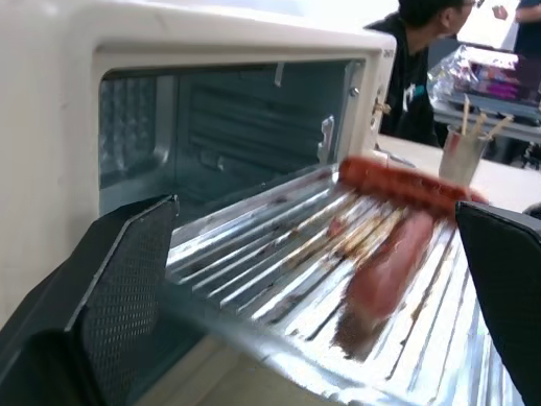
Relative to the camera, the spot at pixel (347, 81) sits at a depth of 35.4 cm.
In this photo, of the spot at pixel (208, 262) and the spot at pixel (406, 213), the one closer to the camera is the spot at pixel (208, 262).
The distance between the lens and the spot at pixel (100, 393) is 6.5 cm.
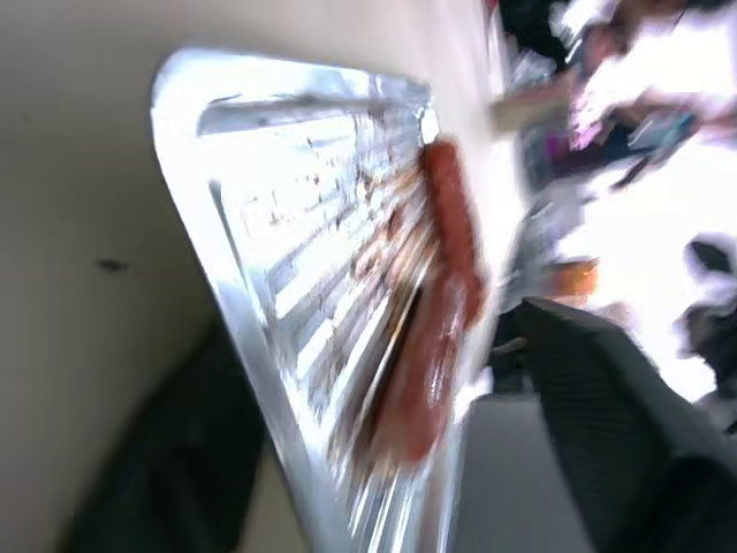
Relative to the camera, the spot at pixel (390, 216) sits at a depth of 17.7 cm.
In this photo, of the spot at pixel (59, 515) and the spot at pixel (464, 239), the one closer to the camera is the spot at pixel (59, 515).
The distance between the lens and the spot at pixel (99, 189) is 7.2 cm.
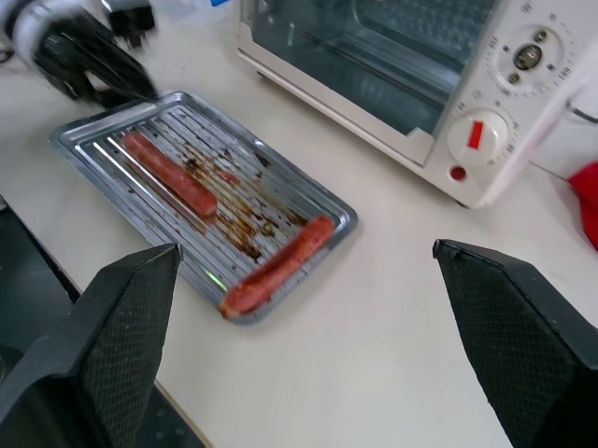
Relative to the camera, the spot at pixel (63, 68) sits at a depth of 28.6 cm.
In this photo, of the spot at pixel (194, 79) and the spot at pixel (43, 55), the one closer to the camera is the spot at pixel (43, 55).
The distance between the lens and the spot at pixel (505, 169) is 28.2 cm.
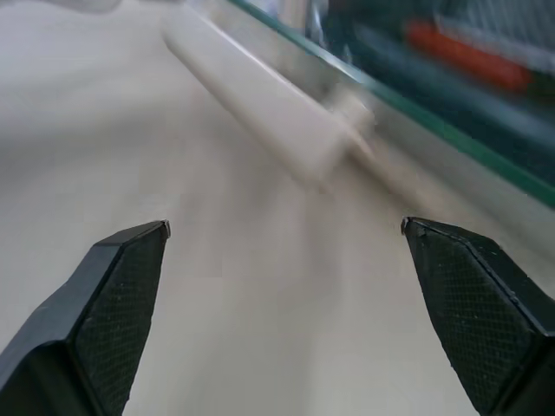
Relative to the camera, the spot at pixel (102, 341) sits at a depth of 6.2 cm.
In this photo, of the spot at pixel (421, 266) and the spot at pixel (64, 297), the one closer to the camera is the spot at pixel (64, 297).
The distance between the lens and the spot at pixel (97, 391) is 6.0 cm.
